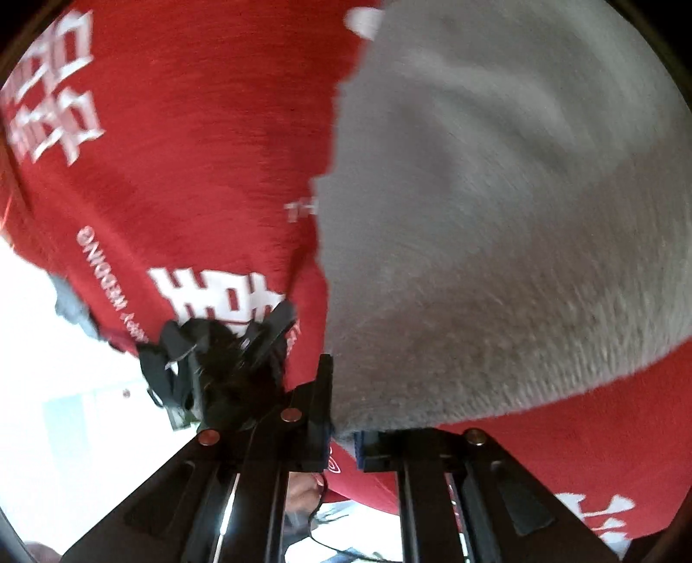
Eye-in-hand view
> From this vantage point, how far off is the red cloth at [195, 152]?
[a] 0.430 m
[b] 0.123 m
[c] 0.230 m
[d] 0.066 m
c
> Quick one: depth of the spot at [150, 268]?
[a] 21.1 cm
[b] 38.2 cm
b
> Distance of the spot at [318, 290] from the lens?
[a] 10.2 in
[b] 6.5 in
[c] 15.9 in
c
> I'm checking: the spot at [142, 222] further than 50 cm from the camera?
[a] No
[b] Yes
a
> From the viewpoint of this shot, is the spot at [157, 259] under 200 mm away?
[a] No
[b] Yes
a
